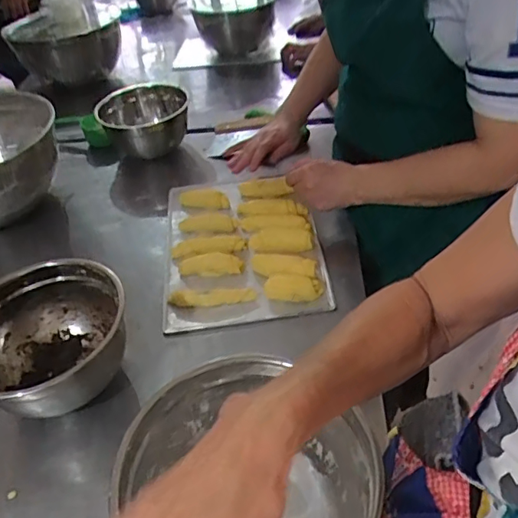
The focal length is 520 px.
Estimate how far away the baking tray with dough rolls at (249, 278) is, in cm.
85.7
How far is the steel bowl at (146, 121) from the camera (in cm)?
104.2
